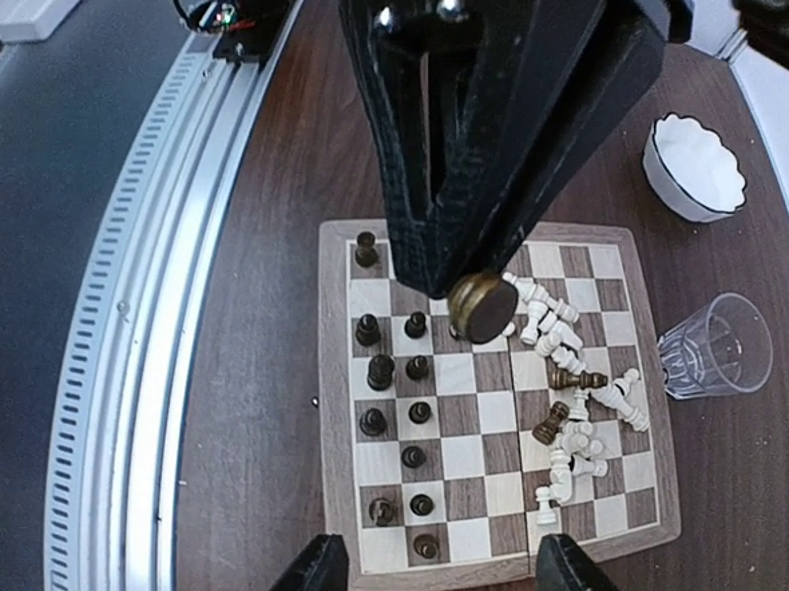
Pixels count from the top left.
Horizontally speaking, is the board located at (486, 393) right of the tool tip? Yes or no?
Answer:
yes
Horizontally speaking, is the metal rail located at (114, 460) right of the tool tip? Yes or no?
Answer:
no
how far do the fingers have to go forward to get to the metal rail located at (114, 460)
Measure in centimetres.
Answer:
Roughly 15 cm ahead of the tips.
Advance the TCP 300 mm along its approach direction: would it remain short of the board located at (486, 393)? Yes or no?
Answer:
no
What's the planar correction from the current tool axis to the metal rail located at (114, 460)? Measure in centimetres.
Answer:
Go 26 cm left and 13 cm down.
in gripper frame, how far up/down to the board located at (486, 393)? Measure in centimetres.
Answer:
The gripper should go 10 cm down.
